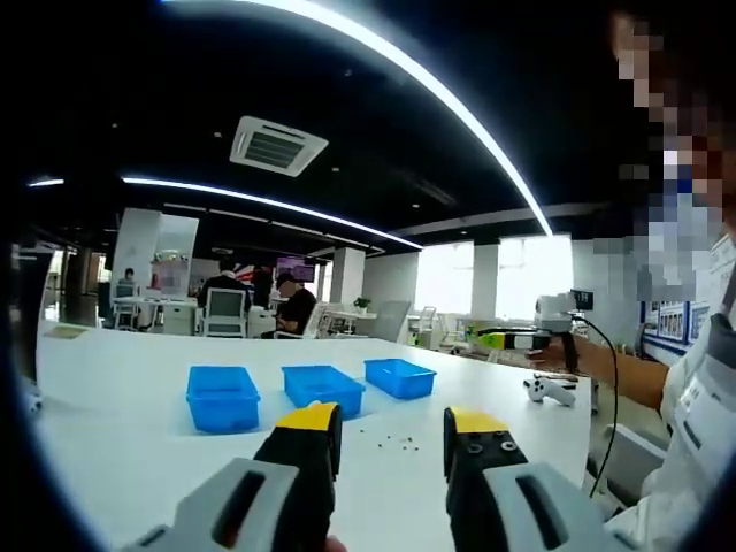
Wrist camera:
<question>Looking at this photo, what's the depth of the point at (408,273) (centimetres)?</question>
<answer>519.8 centimetres</answer>
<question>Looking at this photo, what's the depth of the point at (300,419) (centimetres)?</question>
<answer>8.9 centimetres</answer>
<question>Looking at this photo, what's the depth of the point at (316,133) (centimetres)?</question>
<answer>187.1 centimetres</answer>
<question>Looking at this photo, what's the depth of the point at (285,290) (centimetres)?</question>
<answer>235.4 centimetres</answer>
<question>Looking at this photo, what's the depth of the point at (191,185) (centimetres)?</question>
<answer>237.6 centimetres</answer>
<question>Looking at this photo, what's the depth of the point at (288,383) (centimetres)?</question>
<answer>44.9 centimetres</answer>
